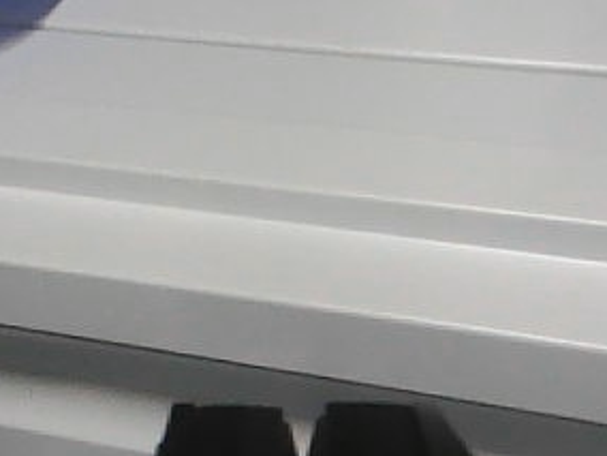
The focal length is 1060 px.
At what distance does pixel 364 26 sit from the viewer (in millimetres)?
284

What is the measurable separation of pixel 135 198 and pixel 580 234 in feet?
0.326

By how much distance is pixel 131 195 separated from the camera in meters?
0.244

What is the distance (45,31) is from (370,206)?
0.120 meters

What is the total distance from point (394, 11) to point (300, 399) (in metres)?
0.111

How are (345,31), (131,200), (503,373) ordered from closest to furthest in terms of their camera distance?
(503,373)
(131,200)
(345,31)

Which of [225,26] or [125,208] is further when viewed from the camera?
[225,26]

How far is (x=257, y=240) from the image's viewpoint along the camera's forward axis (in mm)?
231

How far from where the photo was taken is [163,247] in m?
0.233

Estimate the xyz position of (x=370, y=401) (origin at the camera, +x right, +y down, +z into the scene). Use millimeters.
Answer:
(15, 37, 230)

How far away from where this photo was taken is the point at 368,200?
233 mm

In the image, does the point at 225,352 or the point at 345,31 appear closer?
the point at 225,352

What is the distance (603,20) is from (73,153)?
0.459 ft

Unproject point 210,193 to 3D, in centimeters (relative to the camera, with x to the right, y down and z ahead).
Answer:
(-2.1, -0.8, 24.1)

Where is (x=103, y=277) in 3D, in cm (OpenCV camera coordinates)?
(-4.3, 1.1, 23.0)

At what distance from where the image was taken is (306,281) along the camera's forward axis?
222 mm

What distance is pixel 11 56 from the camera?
0.947 ft

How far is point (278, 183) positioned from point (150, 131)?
0.040 m

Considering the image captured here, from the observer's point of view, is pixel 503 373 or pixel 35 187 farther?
pixel 35 187

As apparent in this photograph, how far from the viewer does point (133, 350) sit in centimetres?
25.1

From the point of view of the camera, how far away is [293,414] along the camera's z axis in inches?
9.72

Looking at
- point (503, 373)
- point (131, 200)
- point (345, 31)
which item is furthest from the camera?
point (345, 31)

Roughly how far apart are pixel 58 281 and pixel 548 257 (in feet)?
0.347
